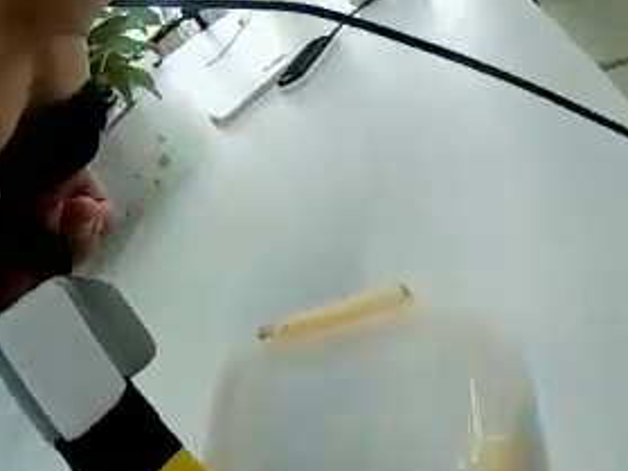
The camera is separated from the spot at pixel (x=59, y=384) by 9 cm.
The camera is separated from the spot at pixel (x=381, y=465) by 18 cm.
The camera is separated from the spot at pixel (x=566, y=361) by 18 cm.
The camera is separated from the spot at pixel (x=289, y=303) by 31 cm.
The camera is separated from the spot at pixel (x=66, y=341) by 9 cm.
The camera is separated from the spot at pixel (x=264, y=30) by 101 cm.
